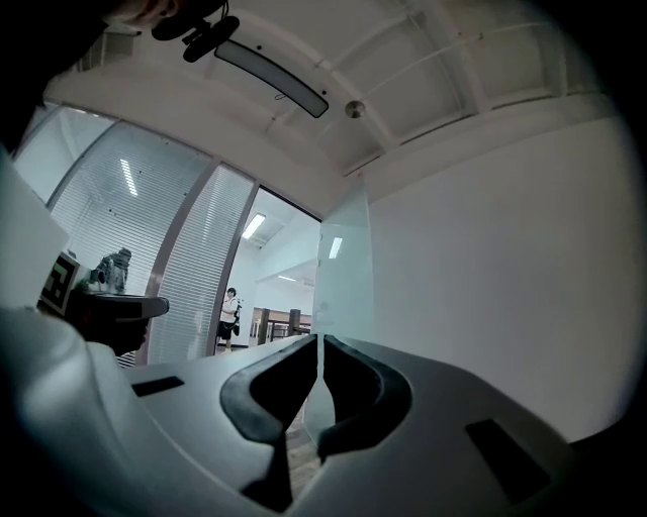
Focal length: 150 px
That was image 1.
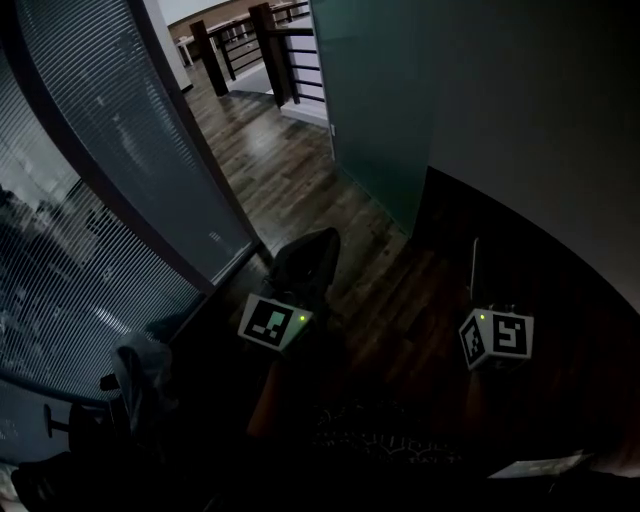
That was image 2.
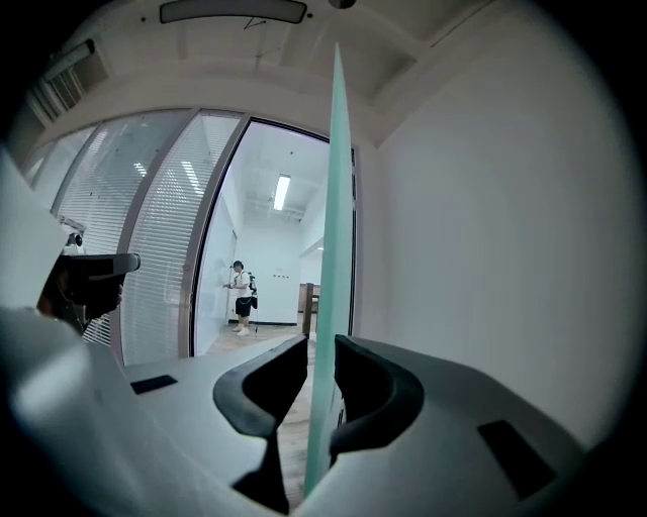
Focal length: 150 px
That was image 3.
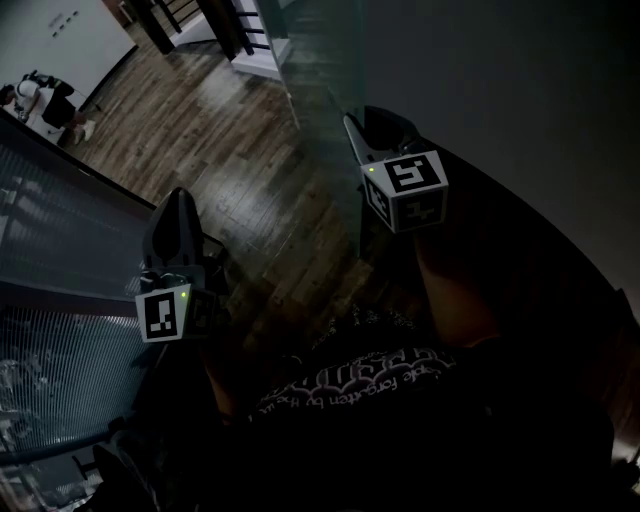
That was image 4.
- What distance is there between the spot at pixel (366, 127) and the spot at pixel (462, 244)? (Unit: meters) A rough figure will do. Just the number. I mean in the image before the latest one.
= 1.5
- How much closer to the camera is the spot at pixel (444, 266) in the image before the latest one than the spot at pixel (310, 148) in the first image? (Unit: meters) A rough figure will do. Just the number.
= 1.4
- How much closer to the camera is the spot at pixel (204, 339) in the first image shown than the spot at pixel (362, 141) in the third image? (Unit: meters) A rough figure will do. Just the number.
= 0.4
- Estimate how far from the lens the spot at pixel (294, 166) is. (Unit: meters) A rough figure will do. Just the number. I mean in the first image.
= 1.8
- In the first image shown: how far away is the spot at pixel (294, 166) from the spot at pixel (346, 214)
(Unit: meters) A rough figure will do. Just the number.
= 1.1
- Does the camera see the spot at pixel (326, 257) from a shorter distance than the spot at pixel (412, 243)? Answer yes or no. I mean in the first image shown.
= No
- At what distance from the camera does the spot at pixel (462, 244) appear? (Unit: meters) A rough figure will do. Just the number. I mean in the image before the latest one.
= 0.6
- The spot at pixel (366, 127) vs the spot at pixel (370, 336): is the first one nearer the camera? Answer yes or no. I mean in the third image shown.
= No
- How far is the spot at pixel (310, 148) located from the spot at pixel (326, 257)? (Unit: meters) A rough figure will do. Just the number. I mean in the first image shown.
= 1.9
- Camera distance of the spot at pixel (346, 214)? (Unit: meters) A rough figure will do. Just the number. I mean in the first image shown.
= 1.3
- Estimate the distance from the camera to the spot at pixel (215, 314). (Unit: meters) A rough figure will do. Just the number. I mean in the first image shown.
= 0.9
